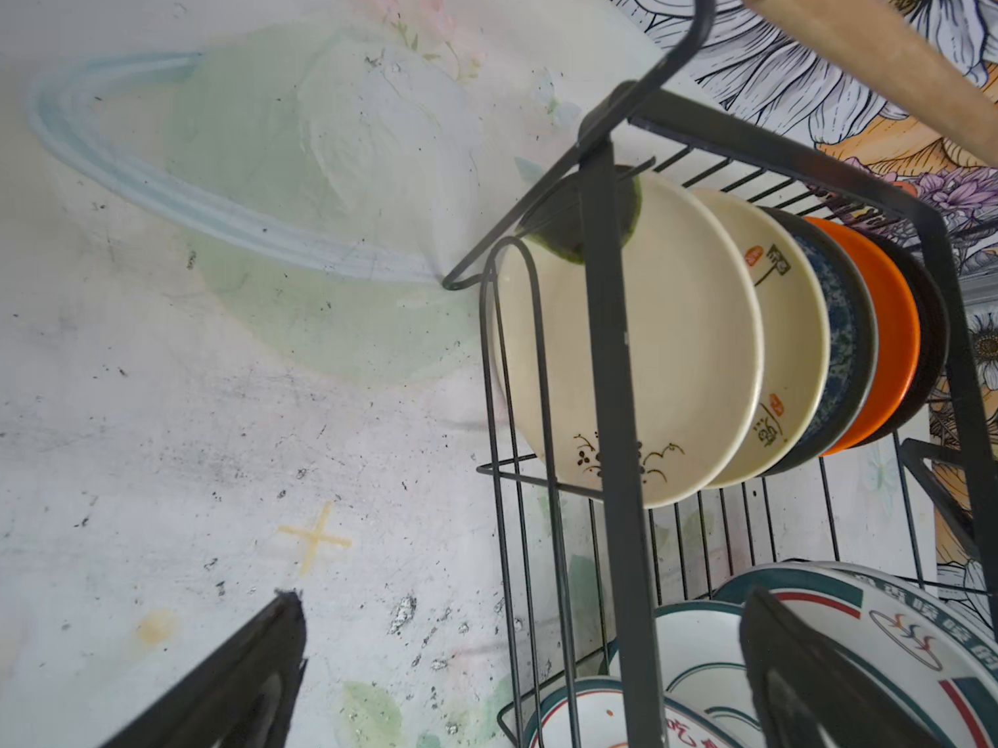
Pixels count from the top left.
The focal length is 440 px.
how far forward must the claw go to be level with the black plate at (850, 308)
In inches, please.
4.9 in
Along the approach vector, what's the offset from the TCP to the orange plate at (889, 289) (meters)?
0.141 m
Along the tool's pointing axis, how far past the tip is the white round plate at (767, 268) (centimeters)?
12.3 cm
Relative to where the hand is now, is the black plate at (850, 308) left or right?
Right
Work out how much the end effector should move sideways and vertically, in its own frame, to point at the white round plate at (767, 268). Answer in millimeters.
Right by 105 mm, then up by 39 mm
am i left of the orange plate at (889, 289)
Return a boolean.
True
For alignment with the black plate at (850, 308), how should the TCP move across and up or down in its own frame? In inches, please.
Right by 5.8 in, then up by 0.8 in
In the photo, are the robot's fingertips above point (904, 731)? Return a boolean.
True
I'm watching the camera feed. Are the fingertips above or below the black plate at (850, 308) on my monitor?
Below
